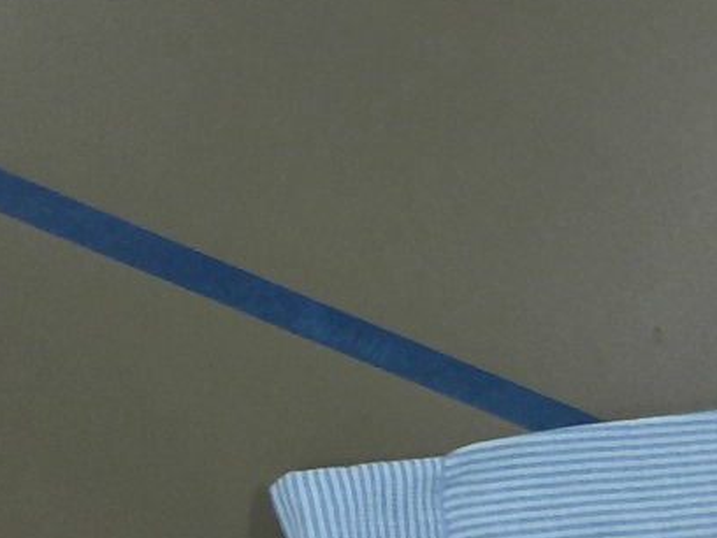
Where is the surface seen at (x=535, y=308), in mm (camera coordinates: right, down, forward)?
(46, 10, 211)

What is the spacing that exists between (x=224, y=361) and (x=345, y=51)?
3.55 inches

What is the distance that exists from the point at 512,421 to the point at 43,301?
4.55 inches

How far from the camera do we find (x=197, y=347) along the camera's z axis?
0.630ft

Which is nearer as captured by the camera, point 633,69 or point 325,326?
point 325,326

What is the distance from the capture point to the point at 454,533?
18.5 cm

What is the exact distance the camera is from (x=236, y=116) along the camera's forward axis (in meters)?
0.211

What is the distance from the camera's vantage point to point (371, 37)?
0.225 m

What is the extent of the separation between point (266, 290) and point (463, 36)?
0.305ft

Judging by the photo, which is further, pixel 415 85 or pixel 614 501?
pixel 415 85

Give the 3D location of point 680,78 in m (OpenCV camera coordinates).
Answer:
(0.094, -0.056, 0.241)

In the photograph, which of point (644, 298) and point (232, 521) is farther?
point (644, 298)

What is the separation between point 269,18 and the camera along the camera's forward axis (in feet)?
0.726

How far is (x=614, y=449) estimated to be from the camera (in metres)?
0.200

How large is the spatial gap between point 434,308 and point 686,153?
9.0 cm

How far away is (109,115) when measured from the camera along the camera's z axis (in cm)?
20.5

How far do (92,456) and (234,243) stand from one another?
60mm

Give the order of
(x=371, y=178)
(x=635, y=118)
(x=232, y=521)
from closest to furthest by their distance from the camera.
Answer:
(x=232, y=521)
(x=371, y=178)
(x=635, y=118)

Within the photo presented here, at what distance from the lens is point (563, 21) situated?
239mm

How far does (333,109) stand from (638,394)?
108 millimetres

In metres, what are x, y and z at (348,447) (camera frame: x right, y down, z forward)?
(-0.002, 0.042, 0.192)

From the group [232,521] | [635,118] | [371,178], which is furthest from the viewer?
[635,118]

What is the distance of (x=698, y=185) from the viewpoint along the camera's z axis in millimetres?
231
